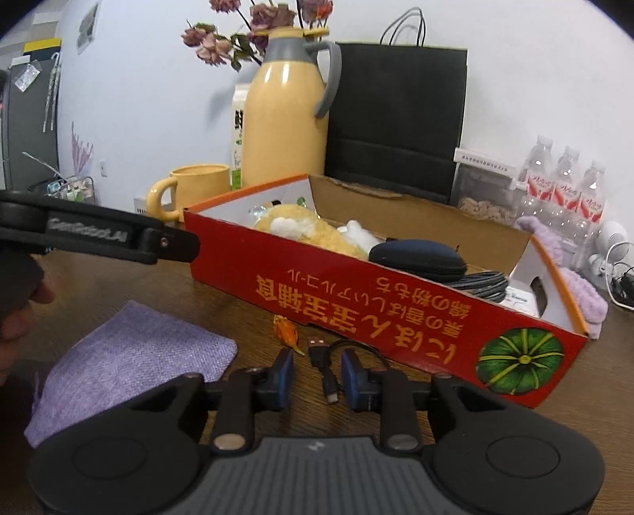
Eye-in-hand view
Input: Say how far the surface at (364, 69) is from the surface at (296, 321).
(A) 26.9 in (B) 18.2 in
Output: (B) 18.2 in
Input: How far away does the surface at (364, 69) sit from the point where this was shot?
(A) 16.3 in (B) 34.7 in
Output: (A) 16.3 in
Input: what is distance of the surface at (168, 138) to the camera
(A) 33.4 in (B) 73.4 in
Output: (A) 33.4 in
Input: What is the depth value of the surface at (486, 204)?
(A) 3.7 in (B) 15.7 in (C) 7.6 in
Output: (B) 15.7 in
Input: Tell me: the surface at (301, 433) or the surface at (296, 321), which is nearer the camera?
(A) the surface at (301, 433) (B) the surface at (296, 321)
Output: (A) the surface at (301, 433)
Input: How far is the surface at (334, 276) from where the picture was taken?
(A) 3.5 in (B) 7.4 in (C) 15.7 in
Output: (B) 7.4 in
